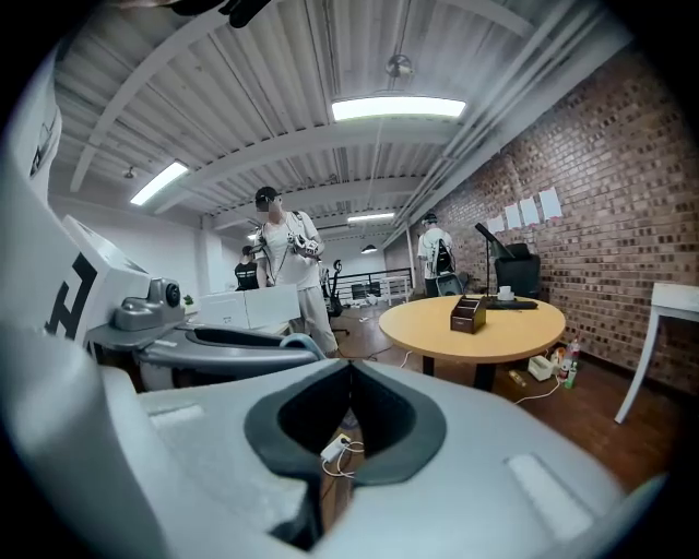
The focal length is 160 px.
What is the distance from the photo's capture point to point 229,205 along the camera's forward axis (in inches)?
127.21

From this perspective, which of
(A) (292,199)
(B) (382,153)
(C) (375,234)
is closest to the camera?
(B) (382,153)

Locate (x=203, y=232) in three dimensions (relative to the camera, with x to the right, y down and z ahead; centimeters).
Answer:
(-363.1, -112.6, 318.4)

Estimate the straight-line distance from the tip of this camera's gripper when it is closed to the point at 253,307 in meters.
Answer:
1.067

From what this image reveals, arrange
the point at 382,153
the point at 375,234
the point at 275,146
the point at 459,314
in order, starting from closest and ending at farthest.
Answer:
the point at 459,314 < the point at 275,146 < the point at 382,153 < the point at 375,234

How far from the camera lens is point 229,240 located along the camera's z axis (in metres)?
4.157

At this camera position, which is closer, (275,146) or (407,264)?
(275,146)

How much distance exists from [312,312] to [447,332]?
1.115 m

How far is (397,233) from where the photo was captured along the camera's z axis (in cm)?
487.8

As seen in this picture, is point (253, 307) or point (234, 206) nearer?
point (253, 307)

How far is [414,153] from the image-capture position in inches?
94.45

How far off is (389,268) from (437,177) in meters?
2.967

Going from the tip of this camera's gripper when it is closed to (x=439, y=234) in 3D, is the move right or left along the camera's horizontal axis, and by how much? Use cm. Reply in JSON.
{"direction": "right", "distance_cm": 110.5}

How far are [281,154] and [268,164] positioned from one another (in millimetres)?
704

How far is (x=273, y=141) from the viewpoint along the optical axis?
1.721 metres

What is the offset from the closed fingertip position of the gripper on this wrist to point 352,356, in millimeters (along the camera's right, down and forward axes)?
(16, 950, 1877)

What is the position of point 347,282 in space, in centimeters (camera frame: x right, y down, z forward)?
(-10.7, 13.3, 486.6)

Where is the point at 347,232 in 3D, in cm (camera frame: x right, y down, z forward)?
(-10.8, -136.9, 482.7)

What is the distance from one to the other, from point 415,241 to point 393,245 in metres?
0.679

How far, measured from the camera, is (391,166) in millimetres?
2812

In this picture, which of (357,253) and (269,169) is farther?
(357,253)

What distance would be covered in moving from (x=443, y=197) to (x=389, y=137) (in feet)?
6.393

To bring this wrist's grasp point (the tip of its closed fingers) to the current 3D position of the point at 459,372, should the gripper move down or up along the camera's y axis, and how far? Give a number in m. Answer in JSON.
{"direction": "down", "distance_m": 0.859}

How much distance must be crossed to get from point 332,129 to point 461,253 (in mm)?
2944

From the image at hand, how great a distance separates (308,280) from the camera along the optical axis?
56.15 inches

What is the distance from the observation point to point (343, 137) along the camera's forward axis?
1697mm

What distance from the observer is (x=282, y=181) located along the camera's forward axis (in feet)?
9.355
